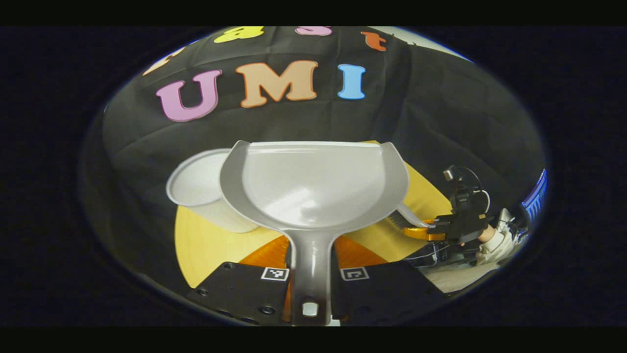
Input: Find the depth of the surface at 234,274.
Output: ~6.2 centimeters
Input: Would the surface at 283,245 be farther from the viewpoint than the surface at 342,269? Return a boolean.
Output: true
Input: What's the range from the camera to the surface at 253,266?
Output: ~7.2 centimeters
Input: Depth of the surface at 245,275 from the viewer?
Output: ~6.3 centimeters
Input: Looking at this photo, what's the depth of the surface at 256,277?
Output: ~6.3 centimeters
